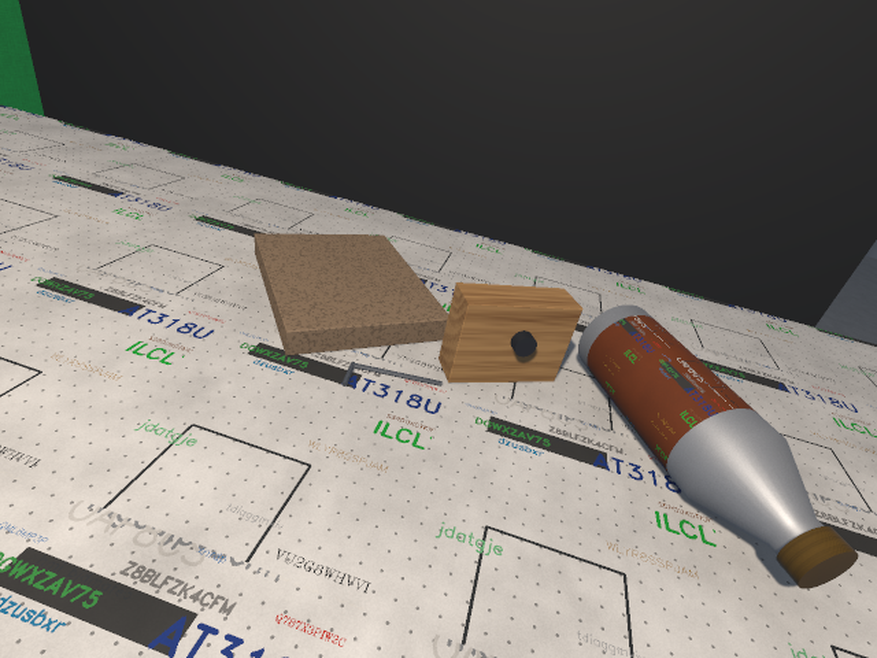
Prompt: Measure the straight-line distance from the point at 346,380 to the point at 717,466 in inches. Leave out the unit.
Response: 9

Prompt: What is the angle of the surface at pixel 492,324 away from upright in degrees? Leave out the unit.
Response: 0

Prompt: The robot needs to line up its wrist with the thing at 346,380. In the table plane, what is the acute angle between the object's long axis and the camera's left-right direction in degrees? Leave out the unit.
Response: 5

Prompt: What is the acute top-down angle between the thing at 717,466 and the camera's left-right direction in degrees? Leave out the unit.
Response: 77

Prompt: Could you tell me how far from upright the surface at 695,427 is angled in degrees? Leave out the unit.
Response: 36

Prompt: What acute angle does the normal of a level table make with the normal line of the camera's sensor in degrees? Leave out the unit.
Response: 59

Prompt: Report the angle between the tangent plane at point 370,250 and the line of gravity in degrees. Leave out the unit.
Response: 90

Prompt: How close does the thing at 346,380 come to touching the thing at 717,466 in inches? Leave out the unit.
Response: 4

